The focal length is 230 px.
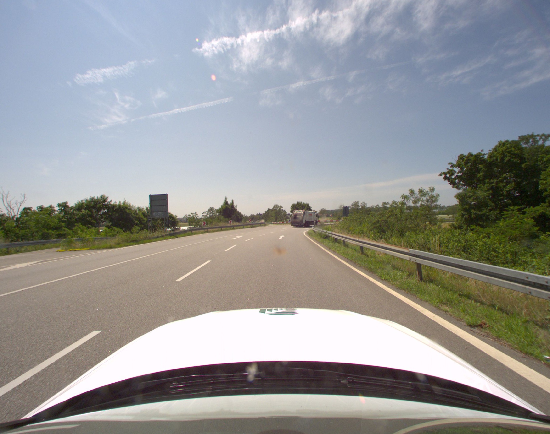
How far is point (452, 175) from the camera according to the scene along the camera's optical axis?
38529mm

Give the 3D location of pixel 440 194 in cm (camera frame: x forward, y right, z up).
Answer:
(1640, 1164, 153)

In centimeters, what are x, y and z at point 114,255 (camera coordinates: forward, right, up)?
(1144, -793, -188)

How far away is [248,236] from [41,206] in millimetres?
21680

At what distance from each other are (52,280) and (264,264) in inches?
233

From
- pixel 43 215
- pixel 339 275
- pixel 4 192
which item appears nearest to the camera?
pixel 339 275

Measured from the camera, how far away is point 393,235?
52.3 feet

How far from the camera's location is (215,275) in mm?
6532

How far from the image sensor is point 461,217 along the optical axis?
3423 centimetres

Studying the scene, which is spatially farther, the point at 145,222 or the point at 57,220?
the point at 145,222

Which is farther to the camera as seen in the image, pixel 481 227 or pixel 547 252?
pixel 481 227

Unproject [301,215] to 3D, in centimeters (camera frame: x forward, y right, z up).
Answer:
(4804, 535, 29)

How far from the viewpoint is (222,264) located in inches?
322

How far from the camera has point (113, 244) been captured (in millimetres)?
15466

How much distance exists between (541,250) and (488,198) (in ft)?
117

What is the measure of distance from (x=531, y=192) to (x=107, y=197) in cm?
6182

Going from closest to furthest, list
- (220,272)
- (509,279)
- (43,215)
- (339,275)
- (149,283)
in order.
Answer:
(509,279) < (149,283) < (339,275) < (220,272) < (43,215)

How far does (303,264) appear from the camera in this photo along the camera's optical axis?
813 centimetres

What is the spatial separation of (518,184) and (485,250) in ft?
128

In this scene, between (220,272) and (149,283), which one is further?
(220,272)

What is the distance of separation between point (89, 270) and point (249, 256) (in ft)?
18.4

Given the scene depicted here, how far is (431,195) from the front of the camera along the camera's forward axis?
16.5 meters

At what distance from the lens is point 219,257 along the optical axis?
9.74 m
